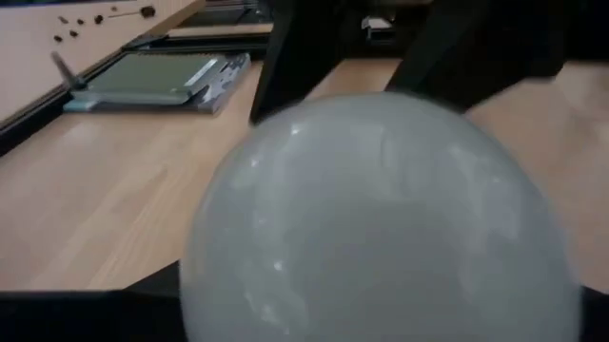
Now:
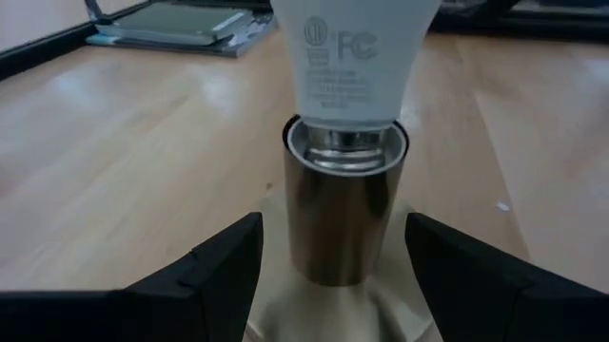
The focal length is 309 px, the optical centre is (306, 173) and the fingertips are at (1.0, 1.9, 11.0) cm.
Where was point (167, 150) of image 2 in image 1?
[154, 239]
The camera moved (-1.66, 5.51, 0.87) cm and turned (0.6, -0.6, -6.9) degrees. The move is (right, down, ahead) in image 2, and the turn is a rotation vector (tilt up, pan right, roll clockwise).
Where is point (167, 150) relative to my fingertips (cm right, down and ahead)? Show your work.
In image 1: (154, 239)
Lens distortion: small
Without the rotation = (154, 239) rotated by (-0.6, 0.6, 6.9) degrees = (151, 224)
Shift in y = 224 − 150 = 74 px
Pixels from centre = 224 − 173 = 51 px
Depth = (focal length × move down − pixels from centre × move ahead) ÷ shift = (309 × 5.51 − 51 × 0.87) ÷ 74 = (1702.59 − 44.37) ÷ 74 = 1658.22 ÷ 74 = 22.4 cm
Right of the camera = (x − centre x) × depth ÷ focal length = (167 − 306) × 22.4 ÷ 309 = -10.1 cm
Down from the camera = (y − centre y) × depth ÷ focal length = (150 − 173) × 22.4 ÷ 309 = -1.7 cm
From the fingertips = (right, down, depth) − fingertips = (-10.1, -1.7, 22.4) − (1.0, 1.9, 11.0) = (-11.1, -3.6, 11.4) cm
Is that point where the fingertips would close? no
